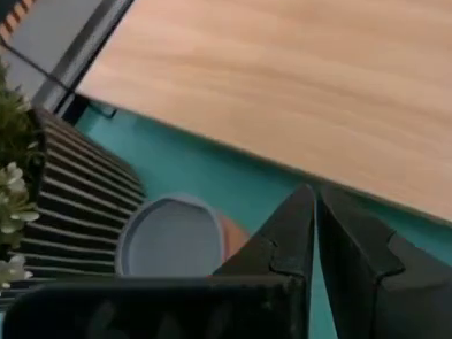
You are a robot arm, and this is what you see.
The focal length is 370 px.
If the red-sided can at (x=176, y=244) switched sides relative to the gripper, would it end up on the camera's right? yes
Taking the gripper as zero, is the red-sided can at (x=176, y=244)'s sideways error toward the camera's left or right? left
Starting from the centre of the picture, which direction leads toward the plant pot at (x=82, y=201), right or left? left
